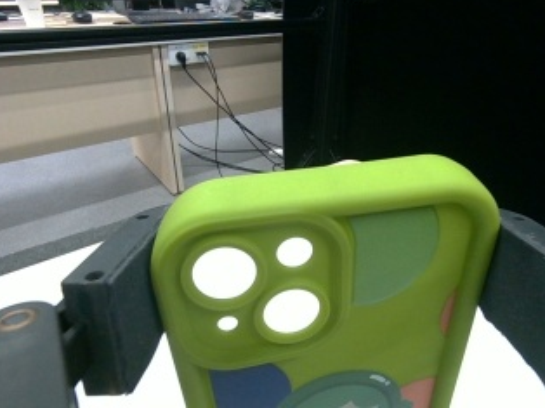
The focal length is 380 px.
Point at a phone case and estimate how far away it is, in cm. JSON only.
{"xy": [320, 264], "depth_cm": 8.2}
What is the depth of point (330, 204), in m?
0.076
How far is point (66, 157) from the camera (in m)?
2.140
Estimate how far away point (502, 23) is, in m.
0.928
